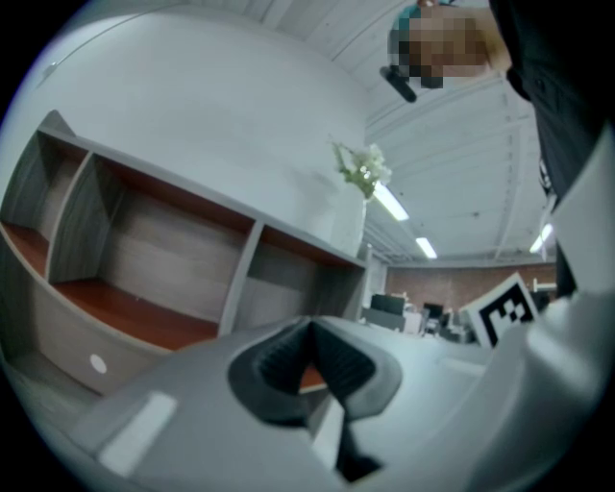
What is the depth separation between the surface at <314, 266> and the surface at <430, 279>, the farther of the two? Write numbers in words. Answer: Three hundred ten centimetres.
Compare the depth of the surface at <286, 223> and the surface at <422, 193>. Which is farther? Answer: The surface at <422, 193>.
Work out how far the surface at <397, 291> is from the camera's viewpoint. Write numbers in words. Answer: Four hundred twenty centimetres.
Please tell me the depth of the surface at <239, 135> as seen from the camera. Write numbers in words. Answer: Thirty-one centimetres.
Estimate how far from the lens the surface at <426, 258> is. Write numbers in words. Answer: Three hundred seventy-eight centimetres.
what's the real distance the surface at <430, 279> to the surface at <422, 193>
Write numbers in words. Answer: Three hundred twelve centimetres.
